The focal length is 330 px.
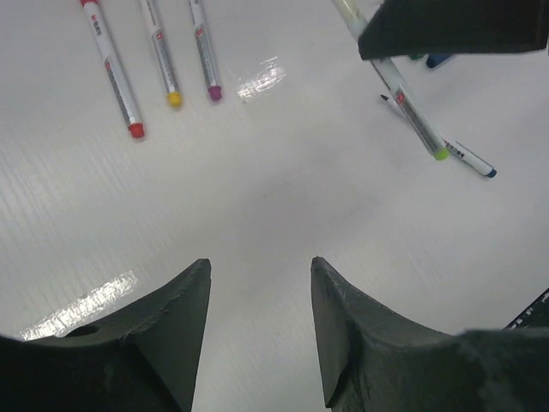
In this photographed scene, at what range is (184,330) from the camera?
0.10 m

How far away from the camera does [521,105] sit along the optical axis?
0.34m

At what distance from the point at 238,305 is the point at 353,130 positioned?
173 millimetres

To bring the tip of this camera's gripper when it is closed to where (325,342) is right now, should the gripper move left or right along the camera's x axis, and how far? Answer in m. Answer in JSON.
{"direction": "right", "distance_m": 0.023}

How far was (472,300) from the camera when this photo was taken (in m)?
0.30

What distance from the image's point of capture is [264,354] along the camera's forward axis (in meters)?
0.24

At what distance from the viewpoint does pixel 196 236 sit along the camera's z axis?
241 mm

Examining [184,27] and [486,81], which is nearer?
[184,27]

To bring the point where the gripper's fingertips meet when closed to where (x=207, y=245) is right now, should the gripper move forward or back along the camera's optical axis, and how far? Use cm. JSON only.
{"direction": "forward", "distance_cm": 9.4}

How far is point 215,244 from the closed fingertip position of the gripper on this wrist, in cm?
10.3

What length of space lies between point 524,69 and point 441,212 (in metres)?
0.20

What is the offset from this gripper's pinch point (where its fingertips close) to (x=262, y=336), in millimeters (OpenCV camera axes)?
(-4, 69, 97)

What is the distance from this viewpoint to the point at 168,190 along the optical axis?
0.24 metres

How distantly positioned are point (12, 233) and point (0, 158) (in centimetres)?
4.9

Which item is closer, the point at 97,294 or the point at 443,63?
the point at 97,294

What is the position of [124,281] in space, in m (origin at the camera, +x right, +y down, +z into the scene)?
(-0.104, 0.049, 0.225)

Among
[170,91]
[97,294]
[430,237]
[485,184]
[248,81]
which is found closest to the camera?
[97,294]

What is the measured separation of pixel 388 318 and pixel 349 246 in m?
0.19

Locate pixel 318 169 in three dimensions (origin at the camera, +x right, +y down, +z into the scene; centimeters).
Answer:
(3.3, -3.2, 27.3)

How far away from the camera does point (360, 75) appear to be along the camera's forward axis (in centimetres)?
29.5

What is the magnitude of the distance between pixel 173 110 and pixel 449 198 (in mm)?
250

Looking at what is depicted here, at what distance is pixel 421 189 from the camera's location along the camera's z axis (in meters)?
0.30

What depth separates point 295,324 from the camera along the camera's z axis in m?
0.25

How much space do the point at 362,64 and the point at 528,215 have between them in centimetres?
22.3

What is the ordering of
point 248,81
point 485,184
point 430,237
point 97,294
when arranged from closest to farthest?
point 97,294
point 248,81
point 430,237
point 485,184

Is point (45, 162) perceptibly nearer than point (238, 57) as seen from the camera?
Yes

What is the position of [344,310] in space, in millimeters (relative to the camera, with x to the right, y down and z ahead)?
(17, 27, 88)
